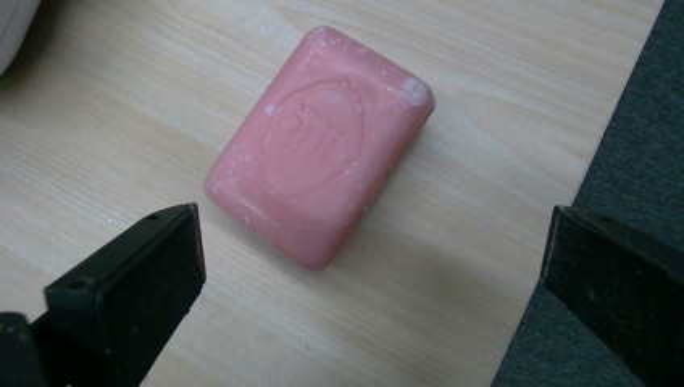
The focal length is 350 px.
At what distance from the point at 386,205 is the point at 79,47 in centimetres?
16.4

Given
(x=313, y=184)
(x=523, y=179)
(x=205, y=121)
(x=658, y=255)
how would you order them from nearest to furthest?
(x=658, y=255)
(x=313, y=184)
(x=523, y=179)
(x=205, y=121)

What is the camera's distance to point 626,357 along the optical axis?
67 mm

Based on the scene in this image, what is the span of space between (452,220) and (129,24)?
0.563ft

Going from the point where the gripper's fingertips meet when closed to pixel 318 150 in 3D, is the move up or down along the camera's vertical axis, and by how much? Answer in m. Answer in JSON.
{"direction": "up", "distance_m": 0.020}

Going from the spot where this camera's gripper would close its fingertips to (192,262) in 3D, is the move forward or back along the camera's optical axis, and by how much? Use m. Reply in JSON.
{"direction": "back", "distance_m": 0.028}

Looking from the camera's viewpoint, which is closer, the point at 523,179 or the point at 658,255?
the point at 658,255

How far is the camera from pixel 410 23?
0.147m

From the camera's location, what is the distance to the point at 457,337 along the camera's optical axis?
130 mm

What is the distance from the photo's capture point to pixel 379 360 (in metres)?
0.132

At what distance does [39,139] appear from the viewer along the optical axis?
16.3 centimetres

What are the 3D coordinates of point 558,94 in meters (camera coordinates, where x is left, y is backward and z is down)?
(-0.085, -0.135, -0.038)

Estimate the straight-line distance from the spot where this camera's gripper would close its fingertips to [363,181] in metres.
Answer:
0.010

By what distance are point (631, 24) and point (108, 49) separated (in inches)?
8.84

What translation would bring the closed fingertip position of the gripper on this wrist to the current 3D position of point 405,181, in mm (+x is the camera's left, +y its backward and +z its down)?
(-17, -27, -11)

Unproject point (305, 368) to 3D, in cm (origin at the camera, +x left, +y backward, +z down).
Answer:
(1.4, -13.5, 6.8)

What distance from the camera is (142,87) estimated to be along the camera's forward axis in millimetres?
160

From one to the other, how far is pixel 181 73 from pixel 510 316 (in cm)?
17.0

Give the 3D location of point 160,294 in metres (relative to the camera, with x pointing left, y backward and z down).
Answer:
(0.037, -0.071, 0.021)

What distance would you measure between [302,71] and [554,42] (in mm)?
101

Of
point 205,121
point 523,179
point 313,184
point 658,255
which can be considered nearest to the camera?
point 658,255

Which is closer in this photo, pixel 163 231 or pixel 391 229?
pixel 163 231

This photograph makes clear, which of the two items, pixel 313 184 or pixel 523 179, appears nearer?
pixel 313 184

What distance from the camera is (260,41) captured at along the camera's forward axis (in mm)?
155

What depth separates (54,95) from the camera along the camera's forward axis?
165 millimetres

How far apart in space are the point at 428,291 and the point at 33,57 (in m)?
0.213

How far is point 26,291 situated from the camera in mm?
154
